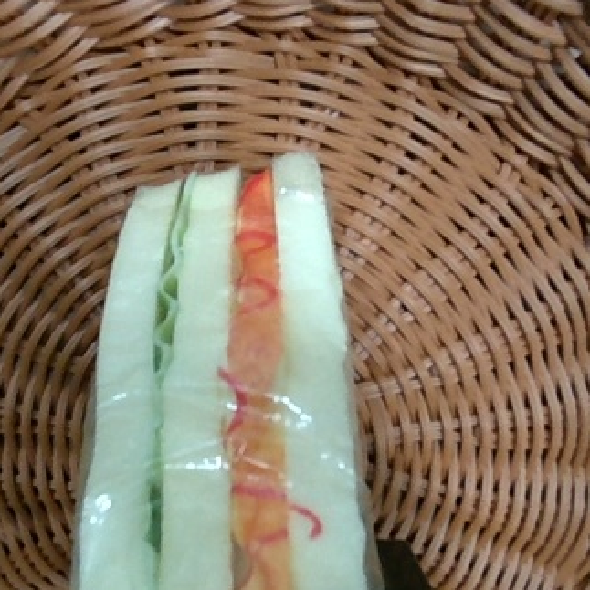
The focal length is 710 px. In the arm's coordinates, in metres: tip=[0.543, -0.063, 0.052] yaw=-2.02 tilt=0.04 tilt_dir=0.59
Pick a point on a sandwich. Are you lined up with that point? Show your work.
Sandwich: at (223, 483)
Spot straight below the gripper: (180, 554)
Gap right in the image ≈ 0.012 m
Gap up in the image ≈ 0.030 m
Image right, in the arm's axes = (cos(yaw), sin(yaw)) = (cos(-2.02), sin(-2.02)) = (-0.434, -0.901)
Image up, in the arm's axes = (-sin(yaw), cos(yaw)) = (0.901, -0.434)
Move = gap right × image right + gap up × image up = 0.012 × (-0.434, -0.901) + 0.030 × (0.901, -0.434) = (0.022, -0.024) m
New position = tip + move = (0.543, -0.063) + (0.022, -0.024) = (0.565, -0.087) m
Distance to move = √(0.022² + (-0.024)²) = 0.033 m
Lined up (within 0.02 m)? 0.033 ≥ 0.02, so no
